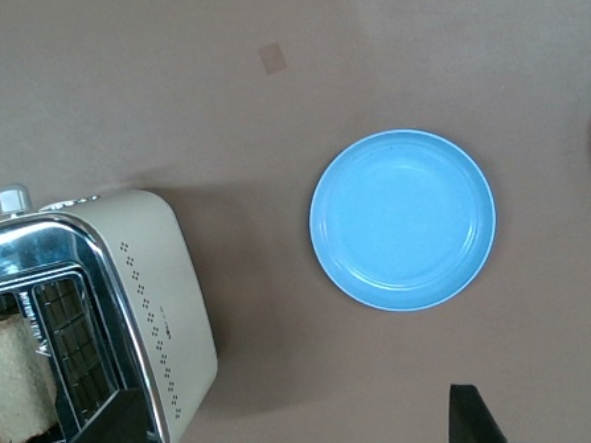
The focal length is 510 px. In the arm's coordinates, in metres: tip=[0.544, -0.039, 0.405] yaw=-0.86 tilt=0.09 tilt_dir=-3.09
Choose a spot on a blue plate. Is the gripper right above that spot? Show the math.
Blue plate: at (403, 216)
Going straight down, the gripper lands at: (343, 201)
Error right in the image ~ 0.066 m
Error up in the image ~ -0.017 m
Image right, in the arm's axes = (cos(yaw), sin(yaw)) = (cos(-0.86), sin(-0.86)) = (0.652, -0.758)
Image up, in the arm's axes = (-sin(yaw), cos(yaw)) = (0.758, 0.652)
Move = error right * image right + error up * image up = 0.066 * (0.652, -0.758) + (-0.017) * (0.758, 0.652) = (0.030, -0.061) m
New position = tip + move = (0.544, -0.039) + (0.030, -0.061) = (0.574, -0.100) m
Distance to move = sqrt(0.030**2 + (-0.061)**2) = 0.068 m
Lined up (within 0.02 m)? 0.068 >= 0.02, so no
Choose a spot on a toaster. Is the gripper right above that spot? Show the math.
Toaster: at (98, 275)
Going straight down, the gripper lands at: (343, 201)
Error right in the image ~ -0.190 m
Error up in the image ~ -0.031 m
Image right, in the arm's axes = (cos(yaw), sin(yaw)) = (cos(-0.86), sin(-0.86)) = (0.652, -0.758)
Image up, in the arm's axes = (-sin(yaw), cos(yaw)) = (0.758, 0.652)
Move = error right * image right + error up * image up = -0.190 * (0.652, -0.758) + (-0.031) * (0.758, 0.652) = (-0.147, 0.124) m
New position = tip + move = (0.544, -0.039) + (-0.147, 0.124) = (0.397, 0.085) m
Distance to move = sqrt((-0.147)**2 + 0.124**2) = 0.192 m
Lined up (within 0.02 m)? 0.192 >= 0.02, so no
